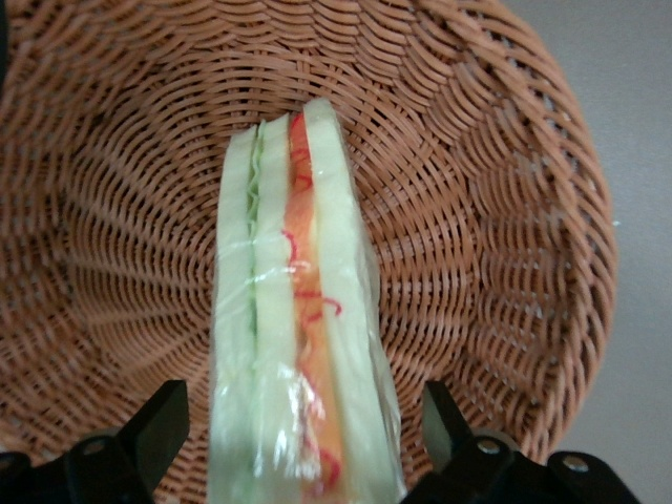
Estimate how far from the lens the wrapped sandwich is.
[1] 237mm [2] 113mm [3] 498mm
[2]
